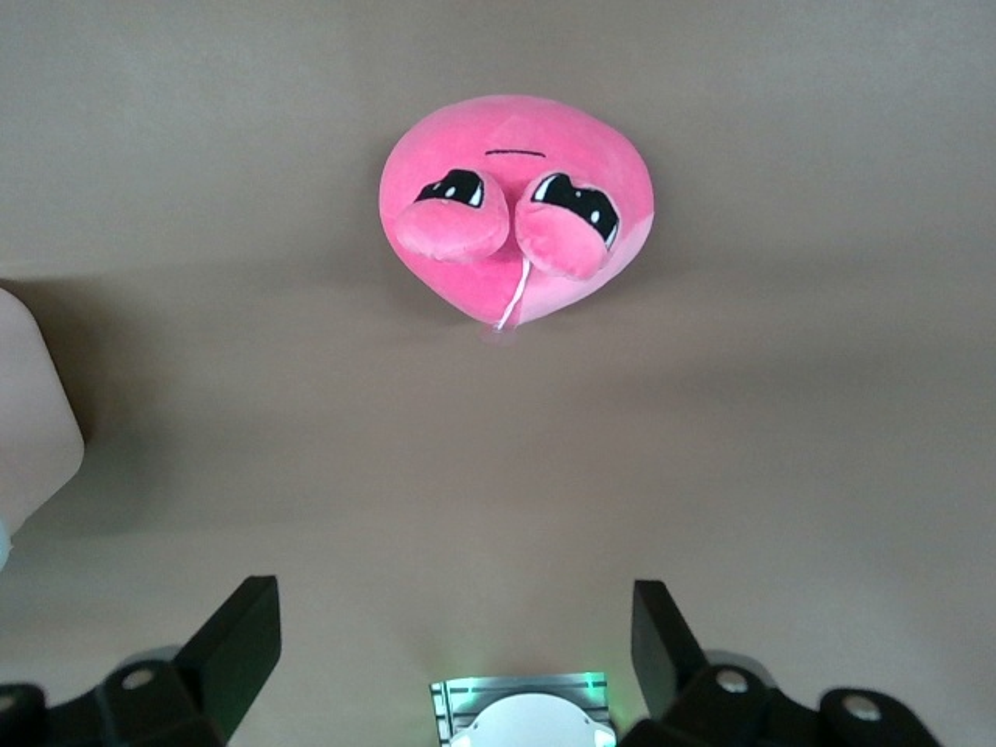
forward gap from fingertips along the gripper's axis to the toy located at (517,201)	18.3 cm
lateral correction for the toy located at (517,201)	right
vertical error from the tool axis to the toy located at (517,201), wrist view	up 13.5 cm
